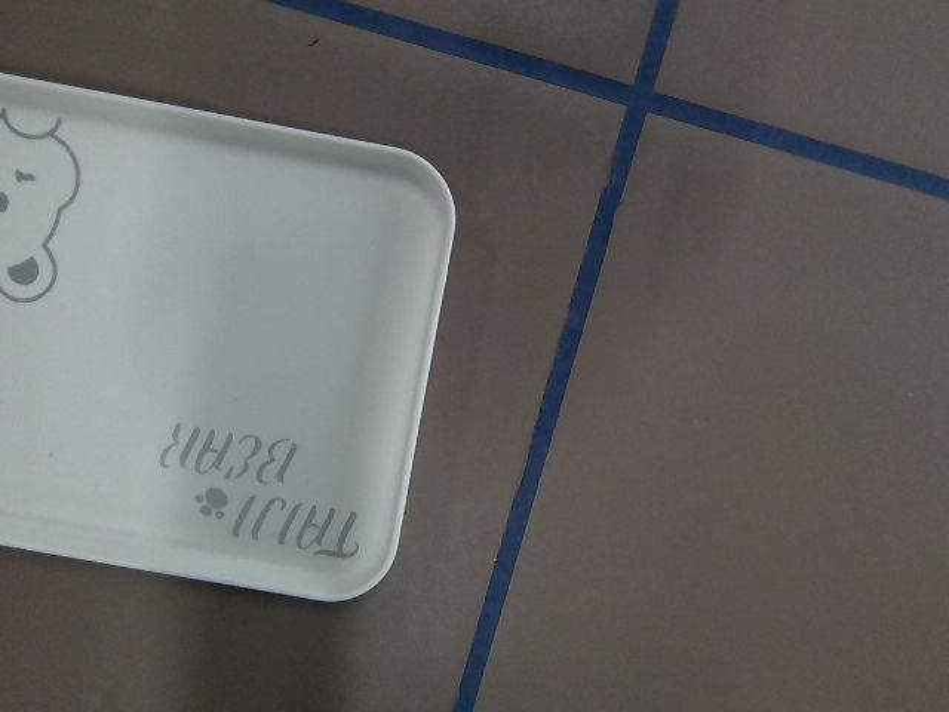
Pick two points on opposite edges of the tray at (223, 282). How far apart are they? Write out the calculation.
Physical size ≈ 22.6 cm
Edge pixels: (152, 569), (233, 118)
Apparent size = √((233 - 152)² + (569 - 118)²) = 458 px
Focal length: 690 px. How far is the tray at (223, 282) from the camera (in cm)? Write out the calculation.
Depth = focal length × physical size / apparent size = 690 × 22.6 / 458 = 34.0 cm
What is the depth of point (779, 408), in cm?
35.0
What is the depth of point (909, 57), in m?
0.337
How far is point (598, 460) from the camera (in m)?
0.350
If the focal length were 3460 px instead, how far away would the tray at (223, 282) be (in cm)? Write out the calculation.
Depth = focal length × physical size / apparent size = 3460 × 22.6 / 458 = 170.7 cm
